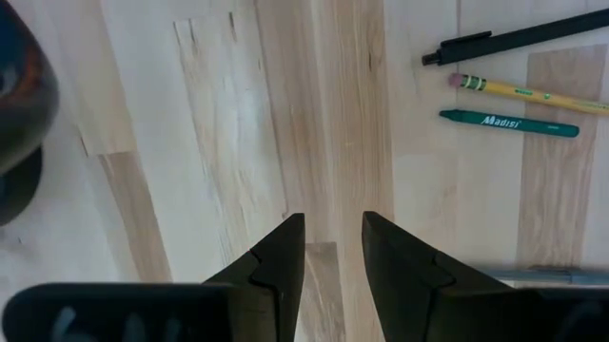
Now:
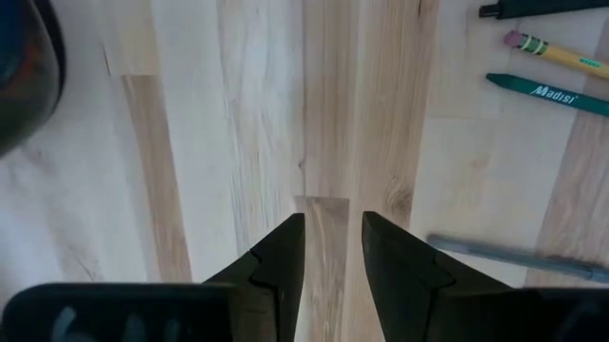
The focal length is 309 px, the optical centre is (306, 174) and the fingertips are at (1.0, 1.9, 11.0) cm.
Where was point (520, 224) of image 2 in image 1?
[496, 240]
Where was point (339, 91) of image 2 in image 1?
[309, 143]
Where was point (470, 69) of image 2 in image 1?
[424, 109]
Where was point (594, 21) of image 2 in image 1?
[520, 58]
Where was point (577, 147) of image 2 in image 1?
[531, 164]
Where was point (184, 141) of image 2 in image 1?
[167, 209]
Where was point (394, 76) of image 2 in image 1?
[358, 124]
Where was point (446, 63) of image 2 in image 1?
[402, 106]
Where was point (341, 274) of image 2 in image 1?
[339, 315]
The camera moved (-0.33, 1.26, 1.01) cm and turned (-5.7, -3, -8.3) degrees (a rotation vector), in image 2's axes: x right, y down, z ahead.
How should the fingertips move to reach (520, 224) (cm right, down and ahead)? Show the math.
Same point in image 1: (496, 240)
Lens distortion: small
Without the rotation = (496, 240) rotated by (5.7, 3, 8.3) degrees = (505, 238)
Disparity in x = 505 - 520 = -15 px
Pixels from centre = 505 - 306 = 199 px
Depth = (focal length * move right - pixels from centre * move ahead) / disparity = (309 * (-0.33) - 199 * 1.01) / (-15) = (-101.97 - 200.99) / (-15) = -302.96 / (-15) = 20.2 cm
Right of the camera = (x - centre x) * depth / focal length = (520 - 306) * 20.2 / 309 = 14.0 cm
Down from the camera = (y - centre y) * depth / focal length = (224 - 174) * 20.2 / 309 = 3.3 cm
Offset = (right, down, depth) - fingertips = (14.0, 3.3, 20.2) - (1.0, 1.9, 11.0) = (13.0, 1.4, 9.2) cm
Would closing now pinch that exact spot? no
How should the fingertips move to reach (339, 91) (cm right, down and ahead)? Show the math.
Same point in image 1: (309, 143)
Lens distortion: small
Without the rotation = (309, 143) rotated by (5.7, 3, 8.3) degrees = (332, 113)
Disparity in y = 113 - 91 = 22 px
Pixels from centre = 113 - 174 = -61 px
Depth = (focal length * move down - pixels from centre * move ahead) / disparity = (309 * 1.26 - (-61) * 1.01) / 22 = (389.34 - (-61.61)) / 22 = 450.95 / 22 = 20.5 cm
Right of the camera = (x - centre x) * depth / focal length = (339 - 306) * 20.5 / 309 = 2.2 cm
Down from the camera = (y - centre y) * depth / focal length = (91 - 174) * 20.5 / 309 = -5.5 cm
Offset = (right, down, depth) - fingertips = (2.2, -5.5, 20.5) - (1.0, 1.9, 11.0) = (1.2, -7.4, 9.5) cm
Would closing now pinch that exact spot? no
